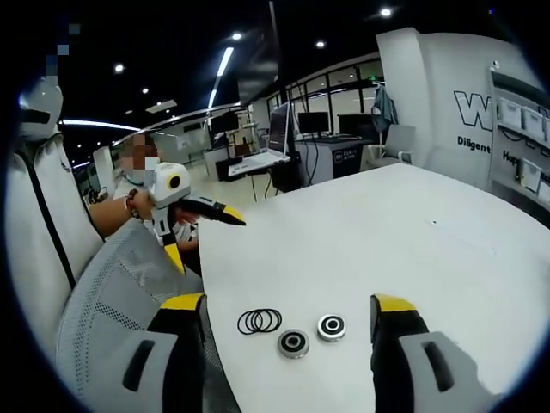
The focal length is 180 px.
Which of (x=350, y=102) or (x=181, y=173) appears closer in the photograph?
(x=181, y=173)

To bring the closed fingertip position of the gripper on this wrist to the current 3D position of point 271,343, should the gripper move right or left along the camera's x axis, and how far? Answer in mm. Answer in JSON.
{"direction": "left", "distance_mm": 22}

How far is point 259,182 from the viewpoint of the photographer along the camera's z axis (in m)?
3.405

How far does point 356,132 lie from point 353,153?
53.1 cm

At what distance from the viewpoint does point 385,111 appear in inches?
71.43

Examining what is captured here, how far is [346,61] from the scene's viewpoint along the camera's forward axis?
2593 millimetres

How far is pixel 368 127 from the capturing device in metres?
2.265

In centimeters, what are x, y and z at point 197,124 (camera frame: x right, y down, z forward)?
(-274.3, -276.9, 483.8)

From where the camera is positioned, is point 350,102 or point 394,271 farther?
point 350,102

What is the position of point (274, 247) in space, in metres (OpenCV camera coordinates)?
(-0.021, 0.082, 0.415)

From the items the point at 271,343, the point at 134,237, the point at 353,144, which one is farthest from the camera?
the point at 353,144

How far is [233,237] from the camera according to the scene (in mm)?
472

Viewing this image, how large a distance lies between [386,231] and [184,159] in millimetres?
5863

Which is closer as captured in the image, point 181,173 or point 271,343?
point 271,343

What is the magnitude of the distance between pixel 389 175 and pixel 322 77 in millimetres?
4184

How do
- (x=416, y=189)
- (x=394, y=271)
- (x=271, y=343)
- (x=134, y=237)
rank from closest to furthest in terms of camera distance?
(x=271, y=343) → (x=134, y=237) → (x=394, y=271) → (x=416, y=189)

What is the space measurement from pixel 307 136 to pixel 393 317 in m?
2.935

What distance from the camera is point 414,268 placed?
11.04 inches

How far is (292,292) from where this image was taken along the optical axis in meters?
0.294

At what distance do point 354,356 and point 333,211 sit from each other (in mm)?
413

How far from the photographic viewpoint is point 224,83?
3675 millimetres

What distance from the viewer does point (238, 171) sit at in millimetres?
725

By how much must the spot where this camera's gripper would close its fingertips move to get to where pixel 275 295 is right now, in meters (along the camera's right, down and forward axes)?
(-0.019, 0.082, 0.166)

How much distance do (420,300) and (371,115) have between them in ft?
8.338

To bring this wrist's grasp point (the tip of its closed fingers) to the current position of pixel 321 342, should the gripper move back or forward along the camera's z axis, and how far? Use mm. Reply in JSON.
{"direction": "forward", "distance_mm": 76}

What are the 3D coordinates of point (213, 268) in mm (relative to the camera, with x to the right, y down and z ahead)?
(-156, 125, 372)

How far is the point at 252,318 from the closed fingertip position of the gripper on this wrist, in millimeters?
172
